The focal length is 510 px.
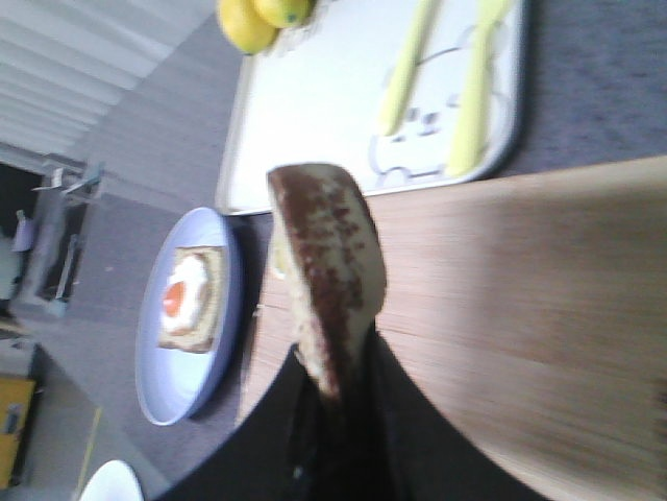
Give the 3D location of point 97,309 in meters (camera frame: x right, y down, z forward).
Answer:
(-0.401, 0.122, 0.890)

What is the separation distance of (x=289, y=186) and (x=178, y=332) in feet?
1.45

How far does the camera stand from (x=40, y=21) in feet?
2.98

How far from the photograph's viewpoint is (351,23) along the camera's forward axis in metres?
0.45

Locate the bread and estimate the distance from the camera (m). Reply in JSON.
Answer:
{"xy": [325, 273], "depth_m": 0.096}

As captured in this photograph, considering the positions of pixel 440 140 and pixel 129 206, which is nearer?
pixel 440 140

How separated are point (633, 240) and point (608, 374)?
0.173ft

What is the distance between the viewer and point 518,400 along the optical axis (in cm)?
22.4

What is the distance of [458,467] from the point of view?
0.219ft

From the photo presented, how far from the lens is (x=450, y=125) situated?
1.052 ft

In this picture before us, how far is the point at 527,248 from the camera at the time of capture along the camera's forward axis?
23.9cm

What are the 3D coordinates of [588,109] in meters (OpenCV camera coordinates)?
(0.126, -0.063, 0.253)

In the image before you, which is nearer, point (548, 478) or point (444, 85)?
point (548, 478)

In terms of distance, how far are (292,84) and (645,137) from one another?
0.35 metres

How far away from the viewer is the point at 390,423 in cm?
7.8

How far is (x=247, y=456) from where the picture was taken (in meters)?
0.07

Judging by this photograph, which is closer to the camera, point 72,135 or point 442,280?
point 442,280

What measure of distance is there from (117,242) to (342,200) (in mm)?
874
